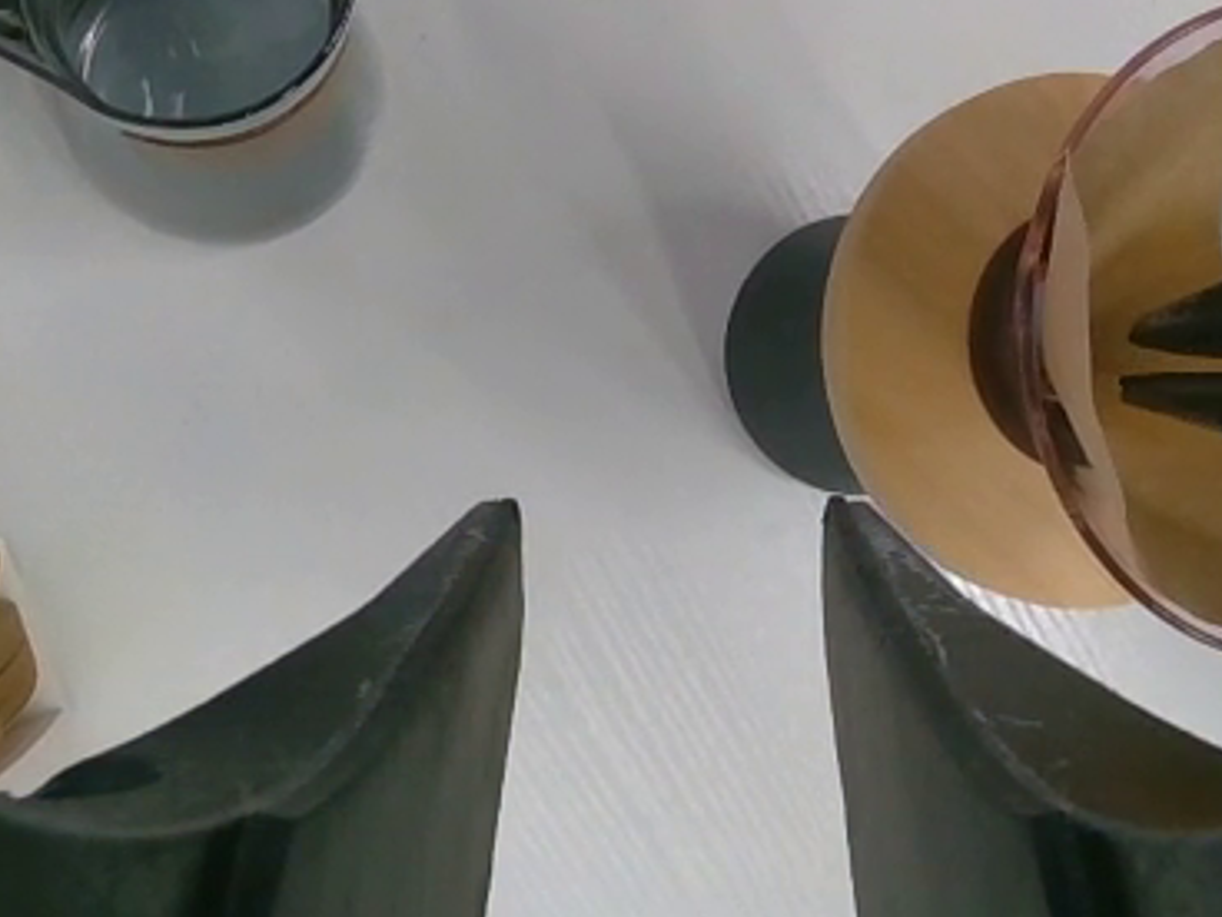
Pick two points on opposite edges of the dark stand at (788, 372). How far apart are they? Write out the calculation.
Real size ≈ 7.4 cm
Edge pixels: (782, 240), (794, 475)
Apparent size = √((794 − 782)² + (475 − 240)²) = 235 px
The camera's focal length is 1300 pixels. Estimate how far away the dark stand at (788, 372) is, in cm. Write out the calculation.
Depth = focal length × real size ÷ apparent size = 1300 × 7.4 ÷ 235 = 40.9 cm
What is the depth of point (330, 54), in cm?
27.1
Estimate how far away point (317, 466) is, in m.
0.383
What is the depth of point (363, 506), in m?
0.386
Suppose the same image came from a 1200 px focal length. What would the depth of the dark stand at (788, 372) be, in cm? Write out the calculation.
Depth = focal length × real size ÷ apparent size = 1200 × 7.4 ÷ 235 = 37.8 cm
